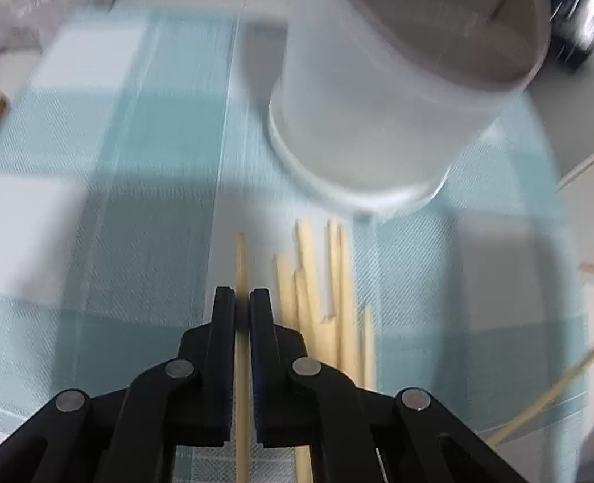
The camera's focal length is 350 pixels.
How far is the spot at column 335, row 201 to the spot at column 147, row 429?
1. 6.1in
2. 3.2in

1.

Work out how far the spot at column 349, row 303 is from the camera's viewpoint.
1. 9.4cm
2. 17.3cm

2.

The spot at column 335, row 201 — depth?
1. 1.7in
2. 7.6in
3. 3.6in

2.

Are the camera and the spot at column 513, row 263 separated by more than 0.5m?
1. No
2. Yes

1.

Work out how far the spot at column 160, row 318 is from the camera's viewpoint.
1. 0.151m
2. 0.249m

1.

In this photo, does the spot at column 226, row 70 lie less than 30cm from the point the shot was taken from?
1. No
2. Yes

2.

